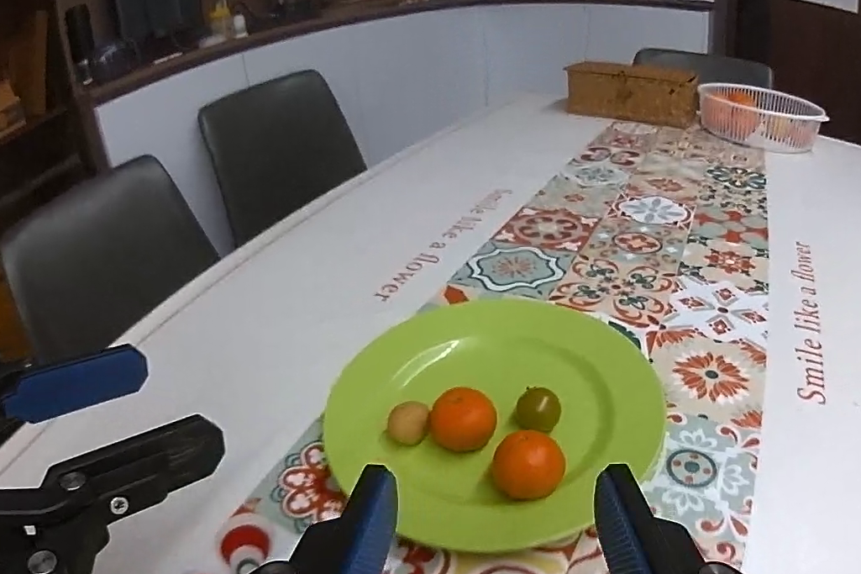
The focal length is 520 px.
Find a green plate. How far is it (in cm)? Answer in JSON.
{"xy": [499, 347], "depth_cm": 38.7}
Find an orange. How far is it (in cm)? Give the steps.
Position in the image: (462, 419)
Endpoints: (431, 409), (494, 430)
Apparent size = √((494 - 431)² + (430 - 409)²) = 66 px
Physical size ≈ 4.0 cm
Depth = focal length × physical size / apparent size = 520 × 4.0 / 66 = 31.5 cm
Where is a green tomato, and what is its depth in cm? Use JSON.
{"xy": [537, 408], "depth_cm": 31.2}
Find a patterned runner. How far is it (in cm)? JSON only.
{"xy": [648, 238], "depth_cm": 53.0}
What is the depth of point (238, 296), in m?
0.50
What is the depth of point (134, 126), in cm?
77.4
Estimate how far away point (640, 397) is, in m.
0.32
